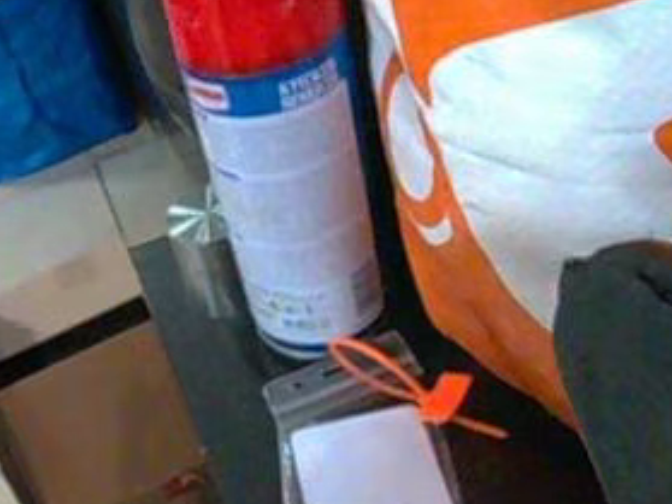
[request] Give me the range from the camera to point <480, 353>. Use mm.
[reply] 347
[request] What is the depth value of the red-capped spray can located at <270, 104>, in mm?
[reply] 335
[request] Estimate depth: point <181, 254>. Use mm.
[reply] 494
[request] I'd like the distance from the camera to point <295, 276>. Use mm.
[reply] 395
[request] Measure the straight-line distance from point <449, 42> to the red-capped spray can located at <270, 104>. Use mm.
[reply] 88
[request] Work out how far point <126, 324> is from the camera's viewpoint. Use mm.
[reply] 895
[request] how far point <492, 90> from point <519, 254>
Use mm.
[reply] 52
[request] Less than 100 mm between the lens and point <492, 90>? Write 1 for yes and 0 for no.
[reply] 0
